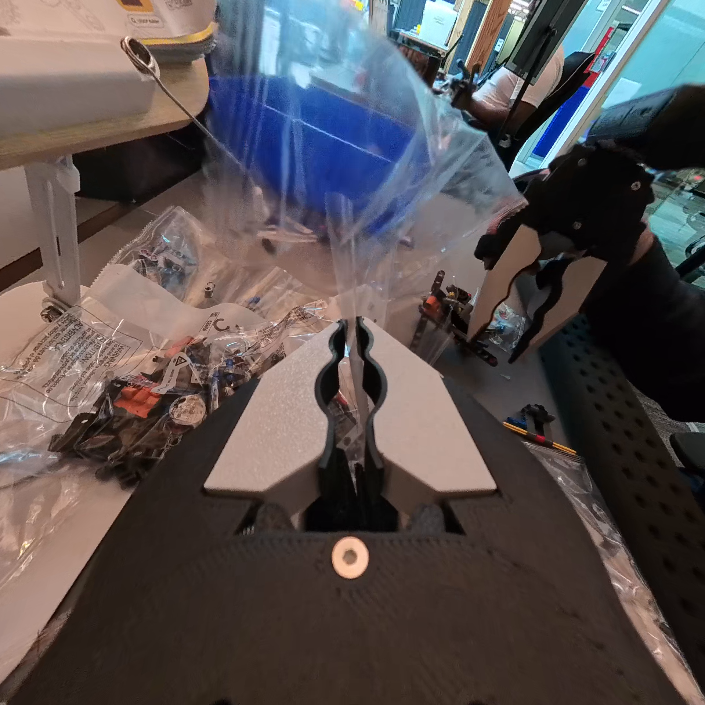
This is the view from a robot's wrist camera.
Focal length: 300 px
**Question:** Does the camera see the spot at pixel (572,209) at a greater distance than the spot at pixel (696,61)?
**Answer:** No.

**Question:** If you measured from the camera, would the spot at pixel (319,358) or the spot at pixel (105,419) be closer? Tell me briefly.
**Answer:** The spot at pixel (319,358) is nearer.

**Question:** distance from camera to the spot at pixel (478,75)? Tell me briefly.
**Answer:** Maybe 111 inches.

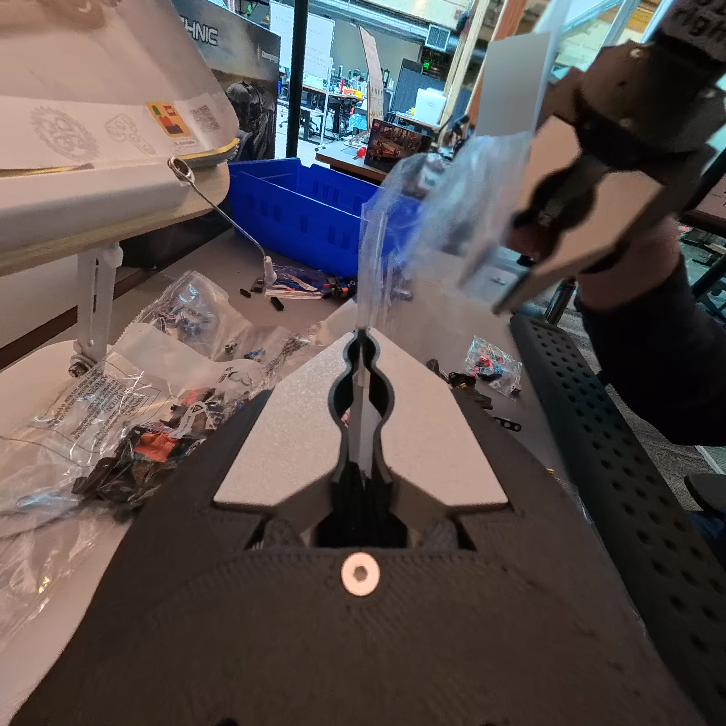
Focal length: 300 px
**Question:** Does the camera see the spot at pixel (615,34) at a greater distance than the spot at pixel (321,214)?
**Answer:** Yes.

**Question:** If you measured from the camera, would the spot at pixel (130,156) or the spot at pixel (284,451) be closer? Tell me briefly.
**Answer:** The spot at pixel (284,451) is nearer.

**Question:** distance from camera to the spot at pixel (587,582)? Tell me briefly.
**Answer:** Maybe 2 inches.

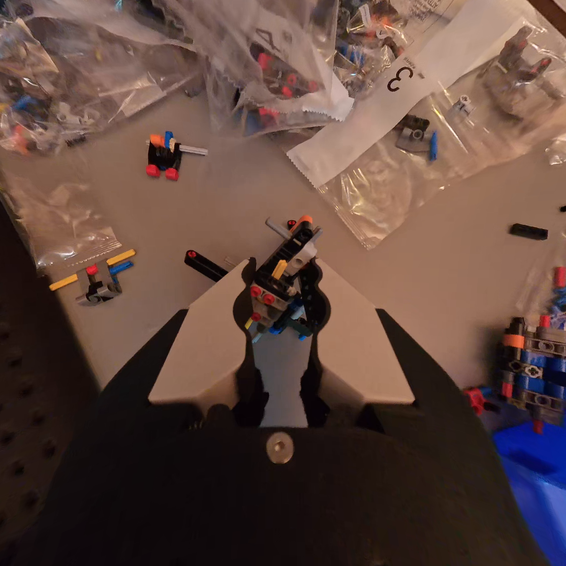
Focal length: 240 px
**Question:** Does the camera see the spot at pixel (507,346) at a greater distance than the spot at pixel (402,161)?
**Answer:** No.

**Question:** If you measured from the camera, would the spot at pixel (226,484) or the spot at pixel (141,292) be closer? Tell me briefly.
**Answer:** The spot at pixel (226,484) is nearer.

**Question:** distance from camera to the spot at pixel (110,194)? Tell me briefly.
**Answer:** Maybe 8 inches.

